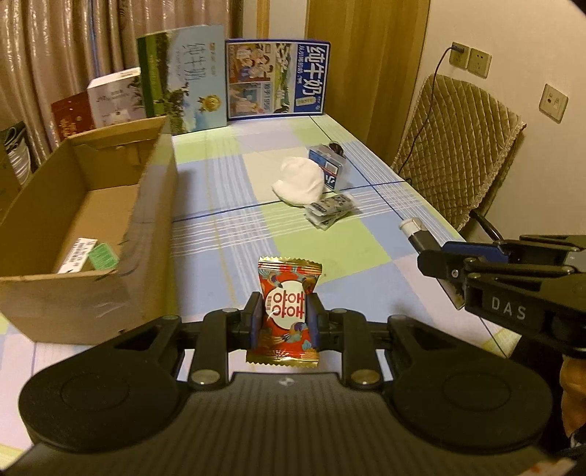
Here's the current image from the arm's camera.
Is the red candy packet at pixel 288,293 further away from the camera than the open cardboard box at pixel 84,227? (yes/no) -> No.
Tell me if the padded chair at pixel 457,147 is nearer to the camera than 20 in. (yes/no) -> No.
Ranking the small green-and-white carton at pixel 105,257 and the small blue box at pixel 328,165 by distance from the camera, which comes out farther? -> small blue box
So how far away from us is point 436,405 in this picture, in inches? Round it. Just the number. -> 2
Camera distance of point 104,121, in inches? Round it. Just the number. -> 20
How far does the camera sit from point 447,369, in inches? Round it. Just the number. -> 2
